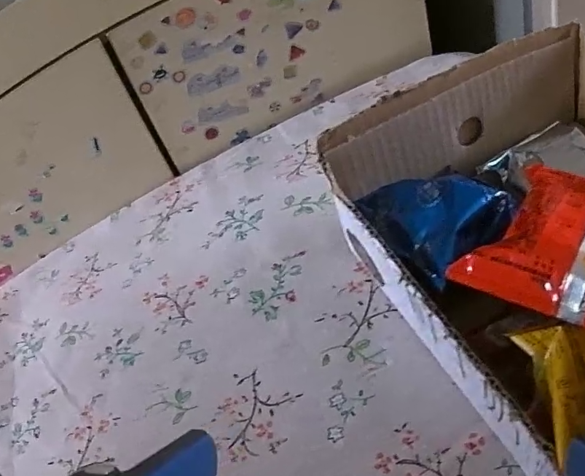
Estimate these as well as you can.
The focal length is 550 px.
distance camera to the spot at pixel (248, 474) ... 26cm
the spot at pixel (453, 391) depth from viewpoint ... 25cm
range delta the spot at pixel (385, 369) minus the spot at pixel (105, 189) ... -18cm
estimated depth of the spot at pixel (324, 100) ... 49cm
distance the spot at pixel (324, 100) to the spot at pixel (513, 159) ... 23cm
